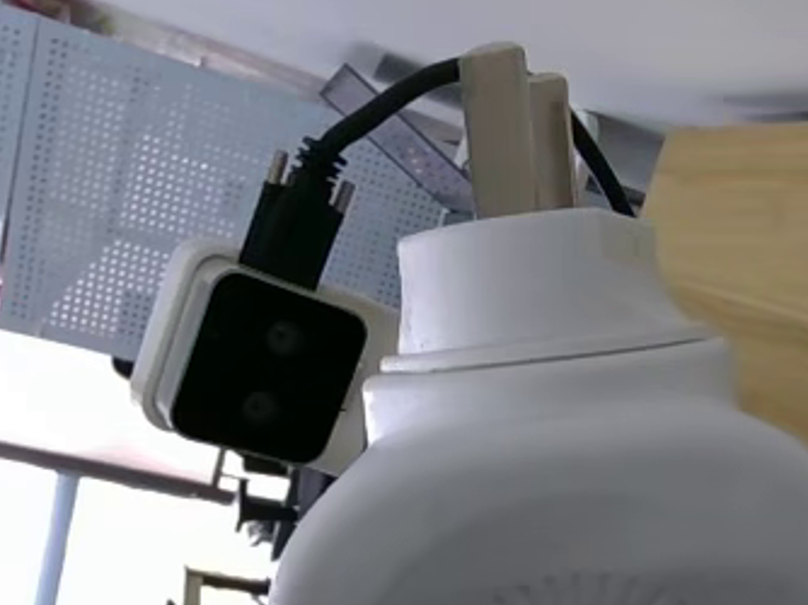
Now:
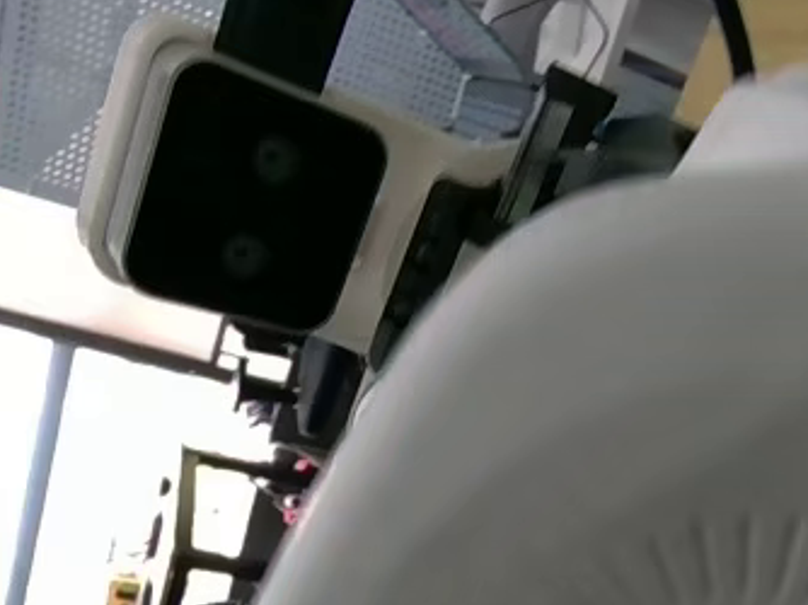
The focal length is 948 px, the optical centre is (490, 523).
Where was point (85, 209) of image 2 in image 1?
[140, 376]
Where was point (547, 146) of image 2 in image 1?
hidden
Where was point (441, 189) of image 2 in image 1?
hidden
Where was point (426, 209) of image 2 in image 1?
hidden
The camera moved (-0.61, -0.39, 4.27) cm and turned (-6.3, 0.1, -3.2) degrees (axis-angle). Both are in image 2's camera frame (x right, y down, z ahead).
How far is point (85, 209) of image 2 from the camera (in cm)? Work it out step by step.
In image 1: (140, 376)
Lens distortion: small
Without the rotation = (140, 376) rotated by (6.3, -0.1, 3.2) degrees = (141, 247)
Shift in x = 141 − 85 = 56 px
Pixels from centre = 141 − 490 = -349 px
Depth = (focal length × move right − pixels from centre × move ahead) / shift = (948 × (-0.61) − (-349) × 4.27) / 56 = (-578.28 − (-1490.23)) / 56 = 911.95 / 56 = 16.3 cm
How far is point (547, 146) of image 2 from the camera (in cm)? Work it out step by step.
In image 1: hidden, so can't triangulate
Depth by eye ≈ 16.2 cm
